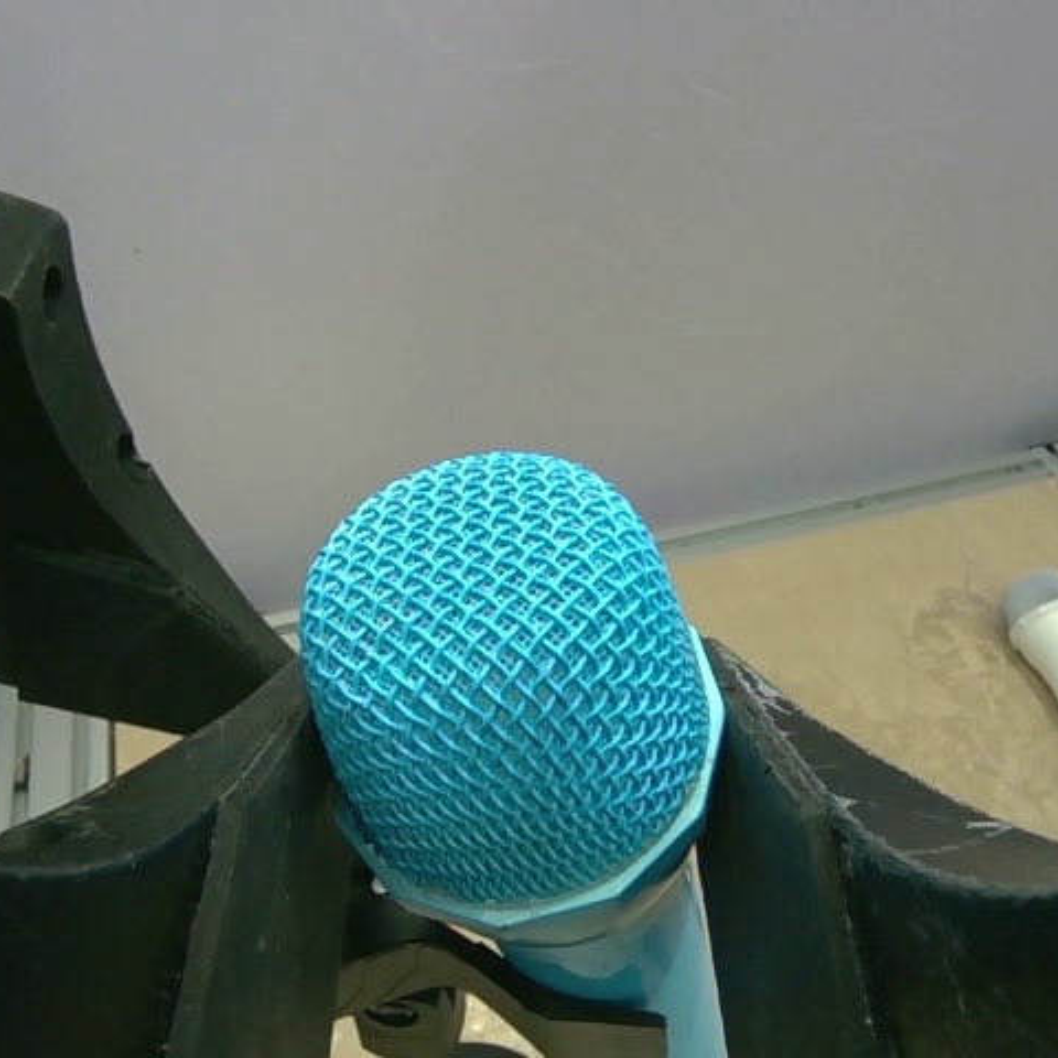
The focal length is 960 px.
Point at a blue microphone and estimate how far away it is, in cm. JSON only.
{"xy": [508, 677], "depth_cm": 9.1}
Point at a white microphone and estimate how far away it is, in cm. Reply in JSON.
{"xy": [1052, 622], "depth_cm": 53.8}
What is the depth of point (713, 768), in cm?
10.5
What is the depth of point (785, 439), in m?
0.669
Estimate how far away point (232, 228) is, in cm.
45.3
